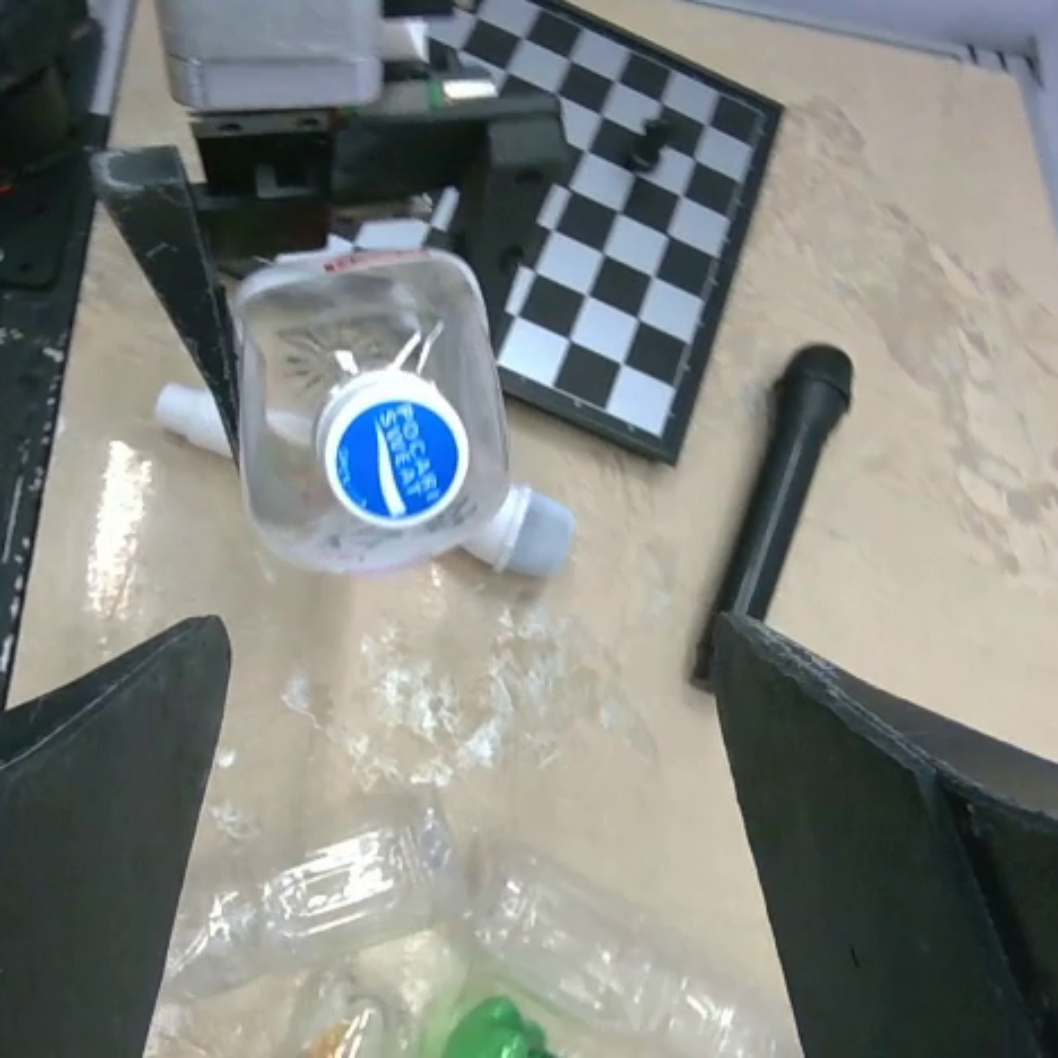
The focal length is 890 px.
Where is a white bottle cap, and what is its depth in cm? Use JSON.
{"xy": [392, 437], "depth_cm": 17.4}
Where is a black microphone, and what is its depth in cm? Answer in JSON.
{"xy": [812, 389], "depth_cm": 53.9}
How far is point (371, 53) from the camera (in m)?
0.172
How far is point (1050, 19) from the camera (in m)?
0.761
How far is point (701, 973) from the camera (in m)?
0.457
